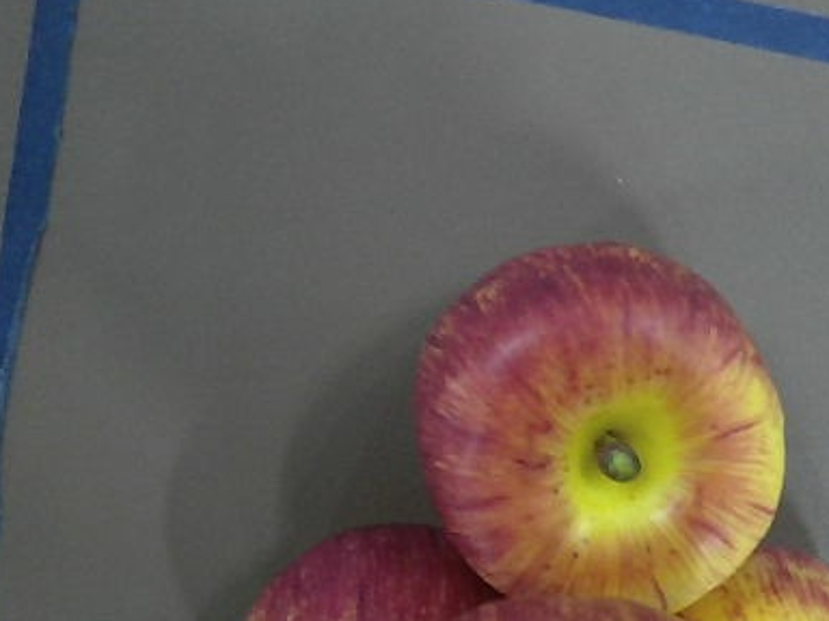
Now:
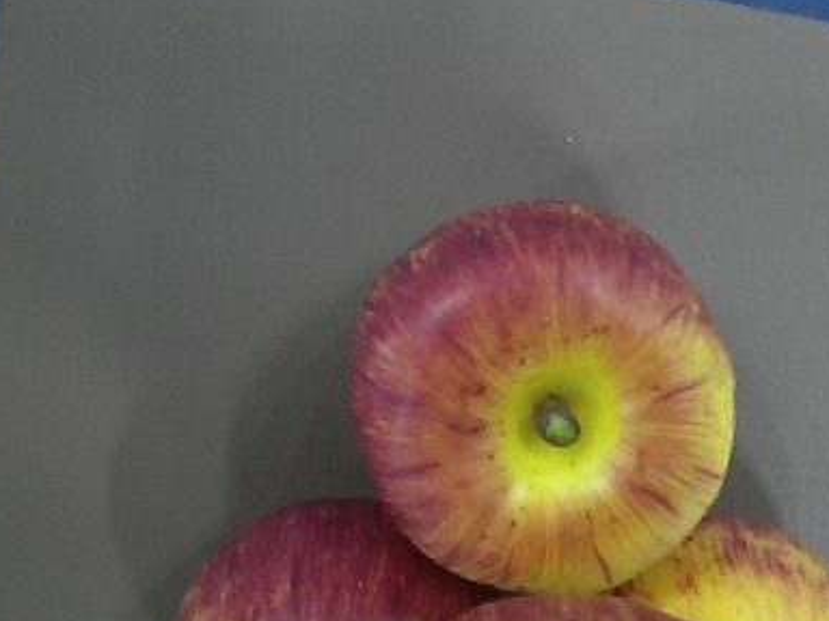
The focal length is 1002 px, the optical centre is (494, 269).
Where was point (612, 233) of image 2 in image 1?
[671, 278]
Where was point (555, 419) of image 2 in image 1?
[618, 455]
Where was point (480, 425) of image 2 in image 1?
[546, 461]
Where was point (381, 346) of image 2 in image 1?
[452, 383]
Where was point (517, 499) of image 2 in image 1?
[579, 531]
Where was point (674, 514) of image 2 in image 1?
[729, 547]
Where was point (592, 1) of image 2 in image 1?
[643, 48]
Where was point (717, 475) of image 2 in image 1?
[770, 510]
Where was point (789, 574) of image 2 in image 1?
out of view
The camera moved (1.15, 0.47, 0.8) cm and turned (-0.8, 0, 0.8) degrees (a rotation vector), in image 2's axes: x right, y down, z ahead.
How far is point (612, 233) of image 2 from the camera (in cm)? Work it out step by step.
Same point in image 1: (671, 278)
Lens distortion: small
Without the rotation = (671, 278) rotated by (0.8, 0, -0.8) degrees = (671, 262)
Shift in x = 671 - 612 = 59 px
Pixels from centre = 671 - 494 = 177 px
Depth = (focal length * move right - pixels from centre * move ahead) / shift = (1002 * 1.15 - 177 * 0.8) / 59 = (1152.3 - 141.6) / 59 = 1010.7 / 59 = 17.1 cm
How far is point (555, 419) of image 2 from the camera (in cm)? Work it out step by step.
Same point in image 1: (618, 455)
Lens distortion: small
Without the rotation = (618, 455) rotated by (0.8, 0, -0.8) degrees = (620, 439)
Shift in x = 620 - 555 = 65 px
Pixels from centre = 620 - 494 = 126 px
Depth = (focal length * move right - pixels from centre * move ahead) / shift = (1002 * 1.15 - 126 * 0.8) / 65 = (1152.3 - 100.8) / 65 = 1051.5 / 65 = 16.2 cm
